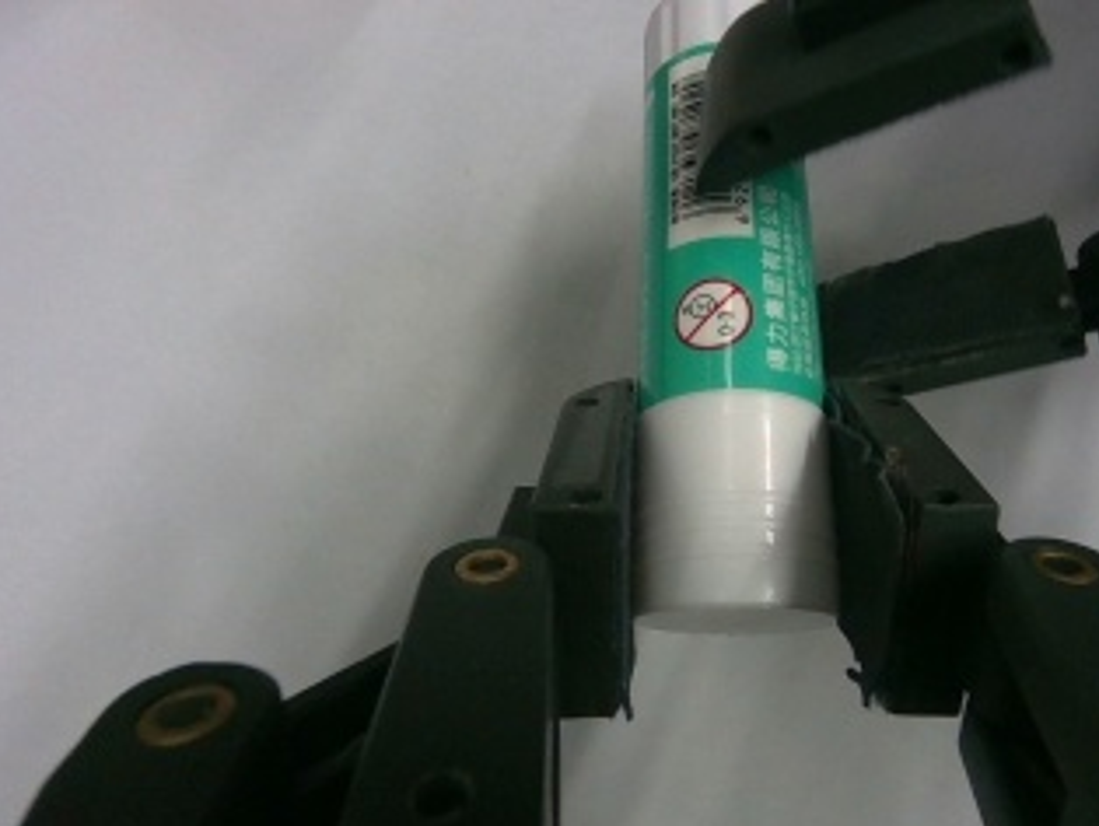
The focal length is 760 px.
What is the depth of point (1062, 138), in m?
0.198
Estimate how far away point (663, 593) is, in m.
0.076
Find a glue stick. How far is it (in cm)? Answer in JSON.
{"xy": [736, 575], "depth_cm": 7.3}
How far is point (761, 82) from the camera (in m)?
0.081
